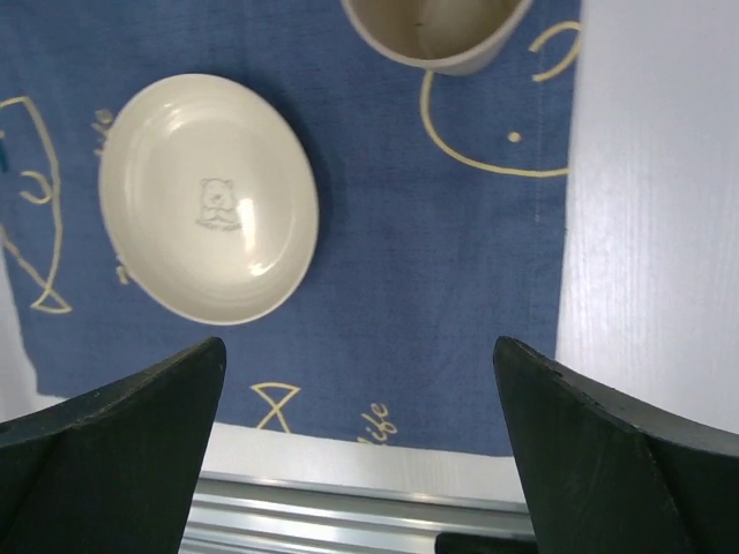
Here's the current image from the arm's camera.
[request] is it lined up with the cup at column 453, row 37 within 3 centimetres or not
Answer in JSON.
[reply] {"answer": false}
